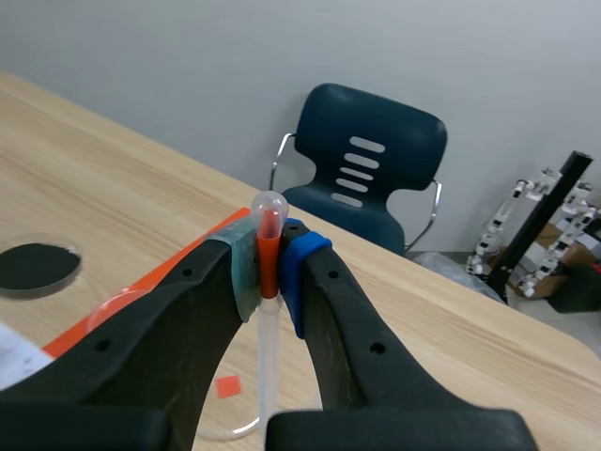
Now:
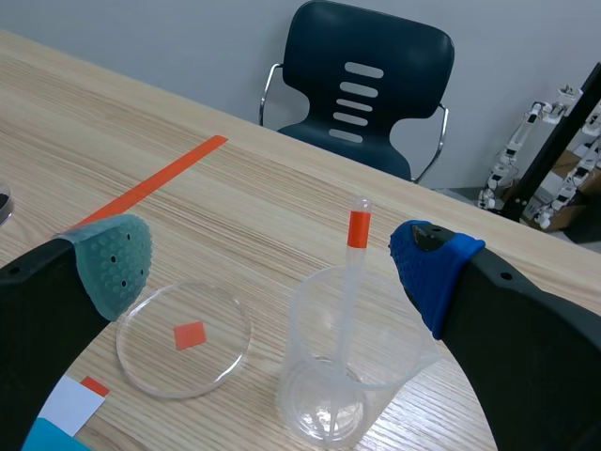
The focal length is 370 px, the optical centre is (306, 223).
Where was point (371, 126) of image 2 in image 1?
[370, 193]
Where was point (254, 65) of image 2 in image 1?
[268, 131]
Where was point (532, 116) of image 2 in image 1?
[517, 192]
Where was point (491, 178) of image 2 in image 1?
[479, 245]
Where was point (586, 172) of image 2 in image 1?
[566, 246]
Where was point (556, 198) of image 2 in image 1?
[539, 268]
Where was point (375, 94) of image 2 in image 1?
[376, 166]
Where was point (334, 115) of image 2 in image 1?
[337, 180]
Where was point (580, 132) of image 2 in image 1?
[560, 210]
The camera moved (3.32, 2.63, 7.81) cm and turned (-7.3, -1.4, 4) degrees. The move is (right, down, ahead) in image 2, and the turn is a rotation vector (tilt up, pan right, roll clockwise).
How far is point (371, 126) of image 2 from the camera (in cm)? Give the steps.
Same point in image 1: (370, 193)
Lens distortion: small
Corrected for the turn = (370, 193) rotated by (7.3, 1.4, -4) degrees = (377, 140)
Shift in y = 140 - 126 = 14 px
Pixels from centre = 140 - 223 = -83 px
Depth = (focal length * move down - pixels from centre * move ahead) / shift = (370 * 2.63 - (-83) * 7.81) / 14 = (973.1 - (-648.23)) / 14 = 1621.33 / 14 = 115.8 cm
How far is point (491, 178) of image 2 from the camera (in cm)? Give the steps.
Same point in image 1: (479, 245)
Lens distortion: small
Corrected for the turn = (479, 245) rotated by (7.3, 1.4, -4) degrees = (490, 185)
Shift in y = 185 - 178 = 7 px, too small to triangulate
Depth by eye ~ 160.6 cm
